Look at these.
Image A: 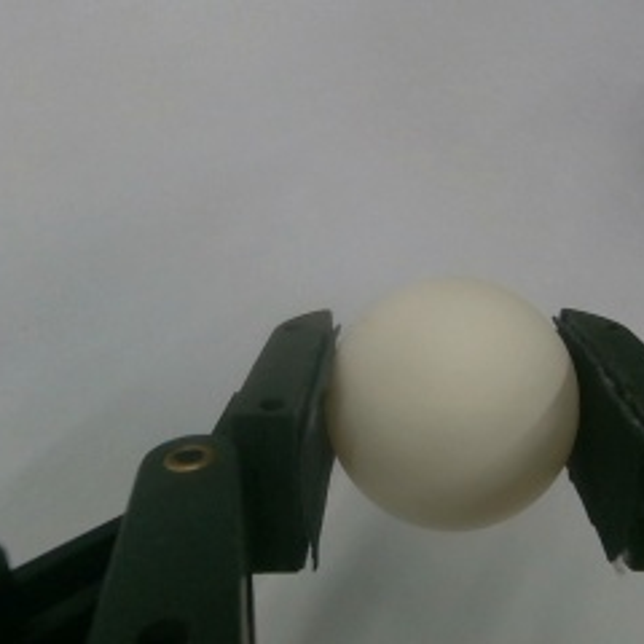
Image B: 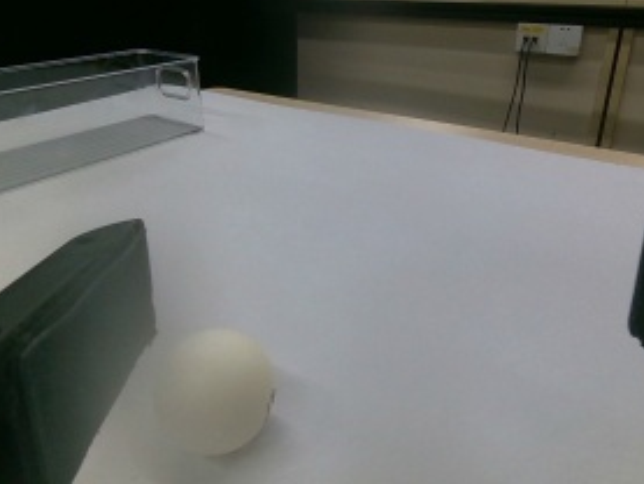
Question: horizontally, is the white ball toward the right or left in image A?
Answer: Right.

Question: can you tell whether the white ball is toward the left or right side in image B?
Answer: Left.

